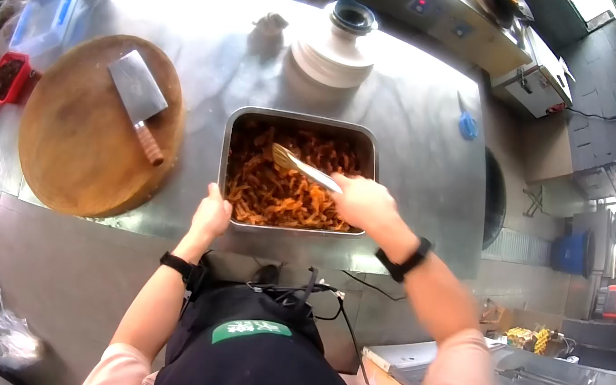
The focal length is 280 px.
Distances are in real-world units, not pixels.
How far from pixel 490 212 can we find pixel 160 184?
149.6 cm

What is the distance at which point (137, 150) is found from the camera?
1.702 ft

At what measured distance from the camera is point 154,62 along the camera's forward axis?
0.56m

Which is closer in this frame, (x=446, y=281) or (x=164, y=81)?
(x=446, y=281)

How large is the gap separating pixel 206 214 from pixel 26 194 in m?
0.59

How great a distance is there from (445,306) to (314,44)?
2.253ft

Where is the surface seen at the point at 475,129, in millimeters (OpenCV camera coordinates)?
(674, -250, 953)

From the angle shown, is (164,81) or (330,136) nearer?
(164,81)

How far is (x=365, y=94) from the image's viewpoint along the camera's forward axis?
81.2 cm

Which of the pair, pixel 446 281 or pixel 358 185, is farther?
pixel 358 185

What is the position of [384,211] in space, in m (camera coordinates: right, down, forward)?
(0.111, 0.028, 0.395)

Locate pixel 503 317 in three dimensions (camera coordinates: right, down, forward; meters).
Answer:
(1.943, 1.180, 2.019)

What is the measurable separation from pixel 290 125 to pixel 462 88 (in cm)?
83.3

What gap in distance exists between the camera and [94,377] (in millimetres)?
212

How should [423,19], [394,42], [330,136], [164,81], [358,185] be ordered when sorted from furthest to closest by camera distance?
[423,19]
[394,42]
[330,136]
[164,81]
[358,185]

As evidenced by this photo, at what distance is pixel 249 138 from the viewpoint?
61.4 centimetres

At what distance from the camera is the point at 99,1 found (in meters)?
0.66

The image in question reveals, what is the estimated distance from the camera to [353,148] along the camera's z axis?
2.325 ft

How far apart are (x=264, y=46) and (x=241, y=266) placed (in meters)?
1.06

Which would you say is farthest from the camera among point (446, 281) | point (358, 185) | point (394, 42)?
point (394, 42)

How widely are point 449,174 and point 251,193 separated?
66.2cm

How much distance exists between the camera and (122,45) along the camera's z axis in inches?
21.17

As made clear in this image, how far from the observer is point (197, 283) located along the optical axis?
44.1 centimetres
